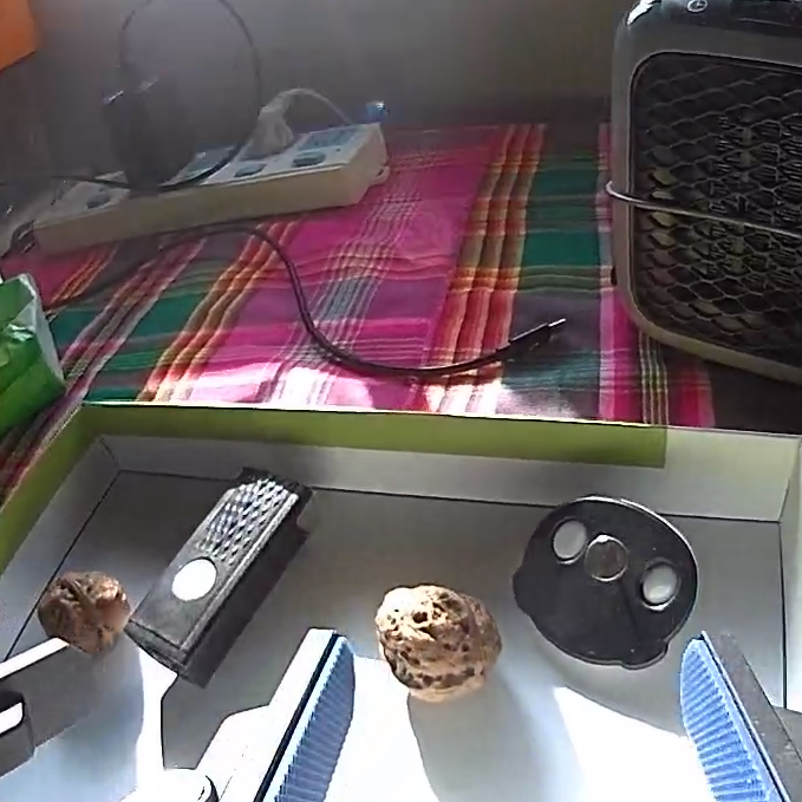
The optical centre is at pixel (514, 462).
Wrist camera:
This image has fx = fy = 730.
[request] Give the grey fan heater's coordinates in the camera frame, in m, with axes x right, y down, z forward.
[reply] (0.082, -0.074, 0.199)
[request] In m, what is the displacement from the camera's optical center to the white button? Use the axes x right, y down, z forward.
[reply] (-0.086, 0.032, 0.183)
